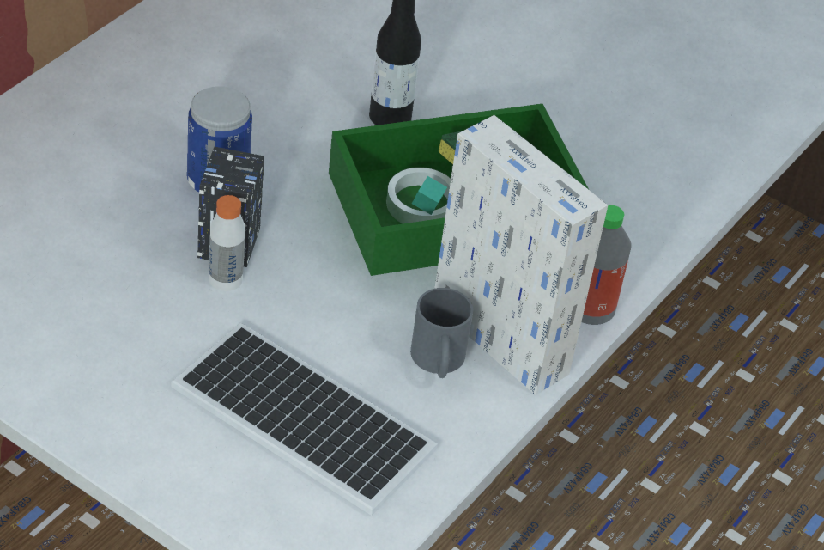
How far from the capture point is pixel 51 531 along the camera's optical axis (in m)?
3.132

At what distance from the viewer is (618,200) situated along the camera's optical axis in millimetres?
2692

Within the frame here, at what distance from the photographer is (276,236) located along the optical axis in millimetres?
2577

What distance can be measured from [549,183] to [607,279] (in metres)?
0.241

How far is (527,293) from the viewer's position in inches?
92.28

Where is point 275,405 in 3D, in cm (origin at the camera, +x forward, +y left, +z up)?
(235.1, 16.2, -15.5)

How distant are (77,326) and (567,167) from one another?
0.679 meters

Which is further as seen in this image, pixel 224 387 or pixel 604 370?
pixel 604 370

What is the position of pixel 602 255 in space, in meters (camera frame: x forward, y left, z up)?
(2.438, -0.236, 0.024)

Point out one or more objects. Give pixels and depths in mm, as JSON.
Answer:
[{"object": "bottle", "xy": [227, 245], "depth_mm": 2441}, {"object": "box", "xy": [519, 251], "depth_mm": 2319}]

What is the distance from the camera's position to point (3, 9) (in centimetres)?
263.2

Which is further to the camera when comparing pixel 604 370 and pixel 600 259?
pixel 604 370

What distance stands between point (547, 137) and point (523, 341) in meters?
0.392

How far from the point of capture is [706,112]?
2.845 meters

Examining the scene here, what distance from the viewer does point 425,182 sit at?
2582 millimetres

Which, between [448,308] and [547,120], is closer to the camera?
[448,308]

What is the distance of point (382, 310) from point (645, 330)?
117.0 cm

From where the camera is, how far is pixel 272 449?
91.11 inches
